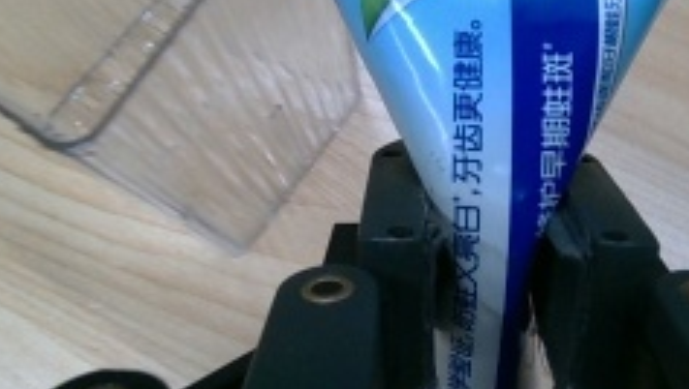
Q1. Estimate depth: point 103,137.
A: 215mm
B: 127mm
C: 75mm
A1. B: 127mm

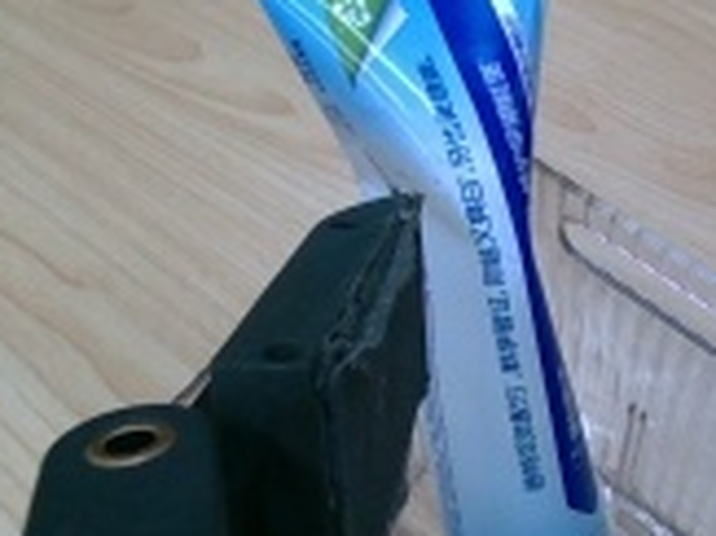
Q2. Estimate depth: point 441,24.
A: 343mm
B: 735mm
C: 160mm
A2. C: 160mm

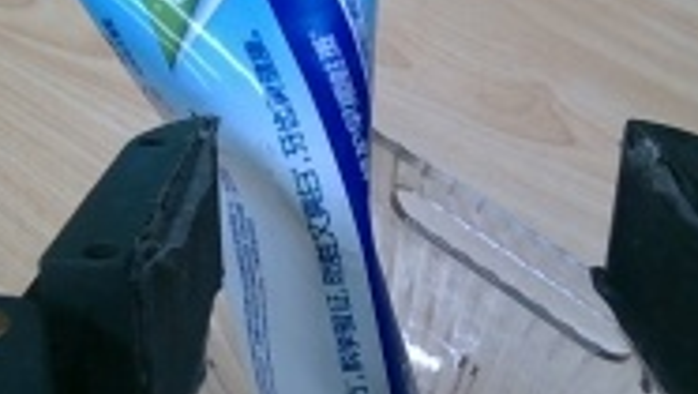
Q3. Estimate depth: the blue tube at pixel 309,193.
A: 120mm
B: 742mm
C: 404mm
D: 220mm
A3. A: 120mm

